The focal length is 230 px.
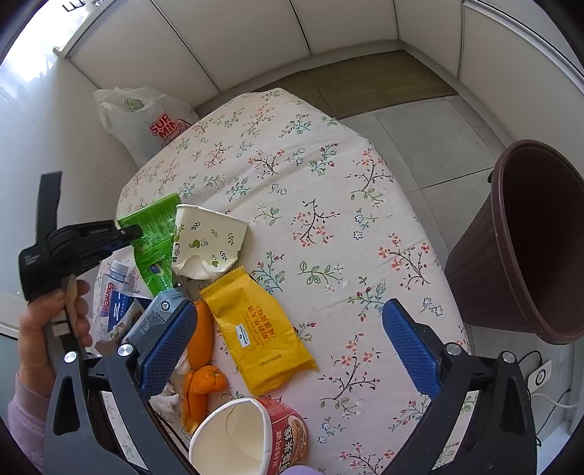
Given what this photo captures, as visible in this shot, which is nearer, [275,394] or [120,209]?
[275,394]

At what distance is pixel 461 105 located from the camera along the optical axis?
0.509m

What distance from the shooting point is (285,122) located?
319 millimetres

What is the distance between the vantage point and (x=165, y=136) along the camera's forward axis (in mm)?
679

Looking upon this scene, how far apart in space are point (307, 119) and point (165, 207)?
23.7 centimetres

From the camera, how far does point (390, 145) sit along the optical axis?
54.3 cm

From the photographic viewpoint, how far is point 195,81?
0.688m

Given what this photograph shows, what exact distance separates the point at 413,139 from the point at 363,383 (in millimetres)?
604

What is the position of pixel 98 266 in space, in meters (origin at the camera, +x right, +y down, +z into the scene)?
(-0.578, 0.086, 0.494)

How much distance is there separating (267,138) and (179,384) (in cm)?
36.4

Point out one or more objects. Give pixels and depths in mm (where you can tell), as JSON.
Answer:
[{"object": "crushed paper cup", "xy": [210, 241], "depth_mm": 249}, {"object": "yellow wrapper", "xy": [261, 330], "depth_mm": 205}, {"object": "red instant-food cup", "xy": [250, 437]}, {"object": "white plastic shopping bag", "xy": [151, 119], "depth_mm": 608}, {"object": "green wrapper", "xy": [154, 223], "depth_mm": 257}, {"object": "brown bin", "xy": [531, 238]}]

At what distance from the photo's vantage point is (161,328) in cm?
8.1

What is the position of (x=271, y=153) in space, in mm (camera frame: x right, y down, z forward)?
(-29, -117, 301)

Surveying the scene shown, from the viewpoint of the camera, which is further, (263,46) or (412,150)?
(263,46)

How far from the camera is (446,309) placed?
0.553ft

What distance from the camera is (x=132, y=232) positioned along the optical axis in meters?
0.226

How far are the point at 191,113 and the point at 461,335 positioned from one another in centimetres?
101.7

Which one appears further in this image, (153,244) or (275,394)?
(153,244)
